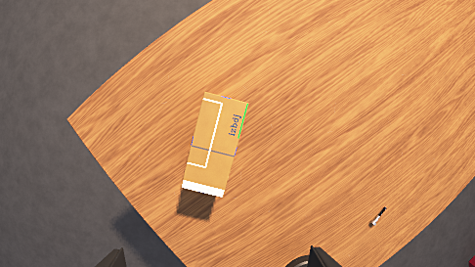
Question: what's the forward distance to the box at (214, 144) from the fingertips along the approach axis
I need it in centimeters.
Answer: 20.7 cm

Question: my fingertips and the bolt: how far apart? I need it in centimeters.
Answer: 41.7 cm

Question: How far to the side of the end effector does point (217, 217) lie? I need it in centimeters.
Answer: Right 0.3 cm

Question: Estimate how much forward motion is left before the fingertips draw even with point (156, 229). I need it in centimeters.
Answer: 28.6 cm

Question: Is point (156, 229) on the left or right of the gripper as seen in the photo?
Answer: Left

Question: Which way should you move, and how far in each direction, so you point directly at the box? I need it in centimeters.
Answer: Left 0.1 cm and up 0.9 cm

